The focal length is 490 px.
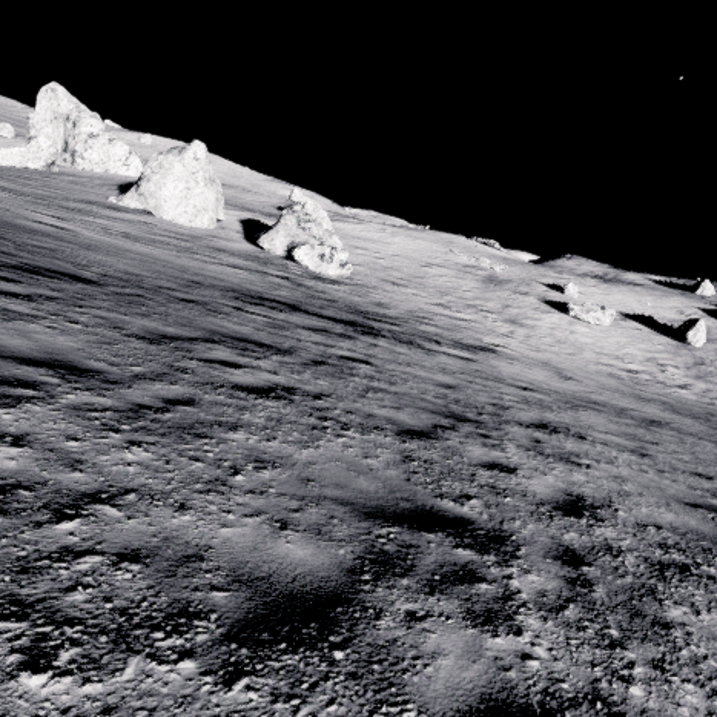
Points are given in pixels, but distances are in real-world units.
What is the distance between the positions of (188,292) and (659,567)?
1120 cm

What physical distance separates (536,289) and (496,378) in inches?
1251

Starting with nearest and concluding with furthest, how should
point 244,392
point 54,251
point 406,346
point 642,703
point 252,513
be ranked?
1. point 642,703
2. point 252,513
3. point 244,392
4. point 54,251
5. point 406,346

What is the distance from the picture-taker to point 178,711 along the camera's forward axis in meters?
2.07

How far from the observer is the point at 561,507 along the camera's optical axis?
220 inches

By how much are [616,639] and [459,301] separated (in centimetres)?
2977

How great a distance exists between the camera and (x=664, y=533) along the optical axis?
18.7 ft

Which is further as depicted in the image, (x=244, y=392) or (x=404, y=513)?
(x=244, y=392)

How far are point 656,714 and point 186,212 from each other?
29250mm

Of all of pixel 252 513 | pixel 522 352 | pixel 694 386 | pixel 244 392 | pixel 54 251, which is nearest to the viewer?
pixel 252 513

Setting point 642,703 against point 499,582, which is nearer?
point 642,703

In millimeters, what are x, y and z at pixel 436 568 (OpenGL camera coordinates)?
(580, -1518, -3599)

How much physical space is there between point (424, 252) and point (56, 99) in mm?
37719

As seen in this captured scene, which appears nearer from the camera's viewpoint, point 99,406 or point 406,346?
point 99,406

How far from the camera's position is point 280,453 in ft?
15.8

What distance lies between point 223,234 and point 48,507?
27706 mm

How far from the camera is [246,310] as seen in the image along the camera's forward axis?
1249cm

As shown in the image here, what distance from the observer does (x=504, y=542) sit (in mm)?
4305

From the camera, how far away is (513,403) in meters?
11.1

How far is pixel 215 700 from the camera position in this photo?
2156 millimetres

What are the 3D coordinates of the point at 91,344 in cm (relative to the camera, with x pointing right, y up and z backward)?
(-327, 19, -634)

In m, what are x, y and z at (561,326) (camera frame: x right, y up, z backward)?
(14.51, 2.34, -33.92)

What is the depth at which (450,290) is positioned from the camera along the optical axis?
34.5 metres
